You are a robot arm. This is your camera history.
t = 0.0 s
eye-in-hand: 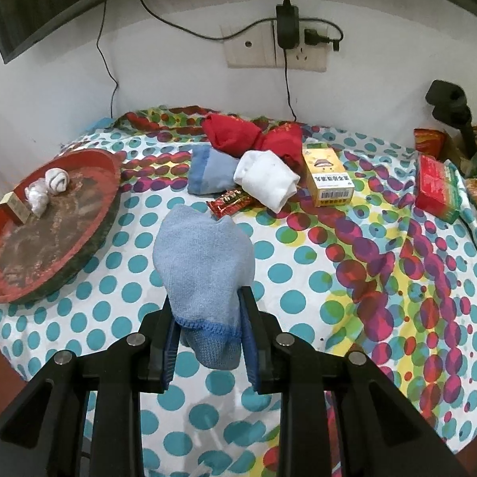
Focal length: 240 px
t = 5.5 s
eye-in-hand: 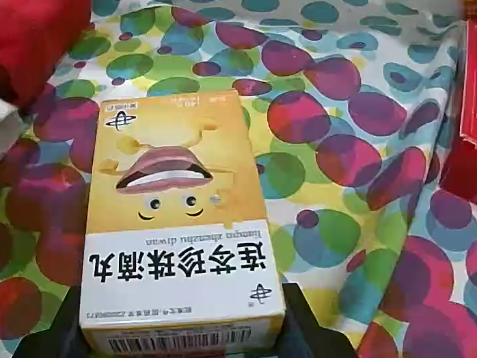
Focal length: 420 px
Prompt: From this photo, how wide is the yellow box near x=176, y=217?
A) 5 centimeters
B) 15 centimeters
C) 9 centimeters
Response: A) 5 centimeters

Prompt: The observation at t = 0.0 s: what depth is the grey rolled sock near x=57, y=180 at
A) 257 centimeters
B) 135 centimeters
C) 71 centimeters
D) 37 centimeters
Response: D) 37 centimeters

